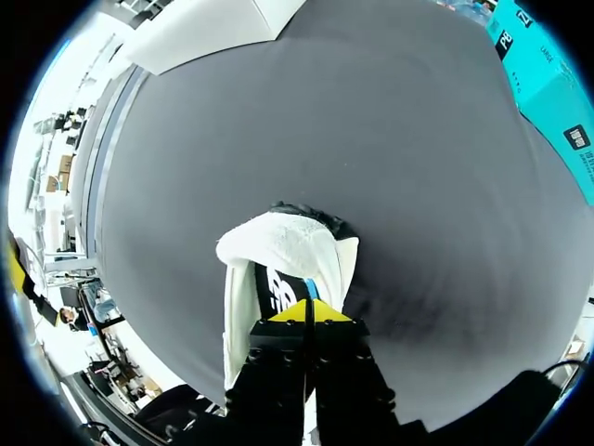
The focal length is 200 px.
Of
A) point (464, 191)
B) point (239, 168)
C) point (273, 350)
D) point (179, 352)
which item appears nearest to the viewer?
point (273, 350)

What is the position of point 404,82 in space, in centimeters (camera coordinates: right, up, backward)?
(10.9, 17.1, -16.0)

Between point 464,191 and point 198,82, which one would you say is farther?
point 198,82

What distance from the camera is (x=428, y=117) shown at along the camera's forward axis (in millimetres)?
158

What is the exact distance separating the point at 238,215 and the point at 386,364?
246 mm

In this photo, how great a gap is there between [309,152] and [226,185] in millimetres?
103

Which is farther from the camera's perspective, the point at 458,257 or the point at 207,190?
the point at 207,190

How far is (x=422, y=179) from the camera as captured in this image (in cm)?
16.5

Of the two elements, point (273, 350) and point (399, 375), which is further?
point (399, 375)

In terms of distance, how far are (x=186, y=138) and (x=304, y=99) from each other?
18.5 centimetres

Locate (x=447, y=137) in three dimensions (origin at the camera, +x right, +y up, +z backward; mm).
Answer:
(147, 97, -155)

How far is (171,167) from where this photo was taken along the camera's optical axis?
0.23m

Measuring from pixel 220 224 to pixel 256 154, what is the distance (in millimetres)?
91

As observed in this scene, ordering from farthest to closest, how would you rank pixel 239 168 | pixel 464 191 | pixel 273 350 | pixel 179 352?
pixel 179 352 → pixel 239 168 → pixel 464 191 → pixel 273 350

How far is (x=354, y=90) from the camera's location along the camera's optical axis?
0.17 metres

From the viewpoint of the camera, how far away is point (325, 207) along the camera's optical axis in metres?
0.19

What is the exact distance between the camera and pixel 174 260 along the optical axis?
0.24 metres

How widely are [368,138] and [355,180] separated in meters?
0.05

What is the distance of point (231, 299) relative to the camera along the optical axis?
0.391 feet

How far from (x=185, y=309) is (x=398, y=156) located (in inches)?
13.77

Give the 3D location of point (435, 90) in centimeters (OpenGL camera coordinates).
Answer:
(14.8, 16.4, -15.2)

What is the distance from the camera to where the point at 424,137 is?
16.1cm

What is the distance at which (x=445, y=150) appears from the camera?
0.16 m
